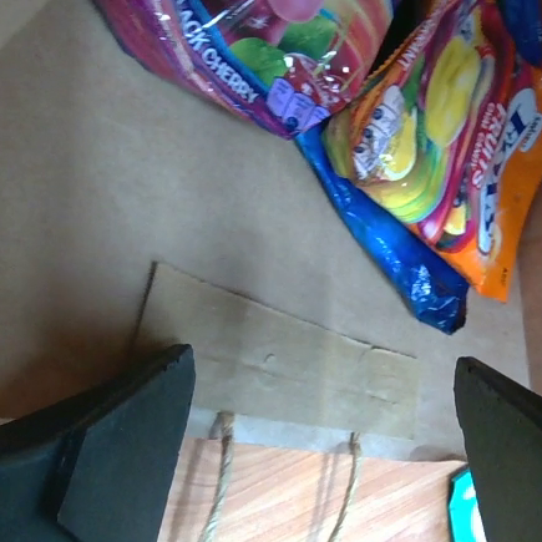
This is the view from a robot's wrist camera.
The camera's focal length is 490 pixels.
**Question:** Determine whether the orange-red packet is positioned to the right of the gripper in the frame. Write 1 for yes and 0 for no.
**Answer:** 1

**Question:** Please estimate how far the orange-red packet lies ahead of the gripper tips along its pointing axis. A rough figure will do. Answer in a sentence.
**Answer:** I'd say 11 centimetres.

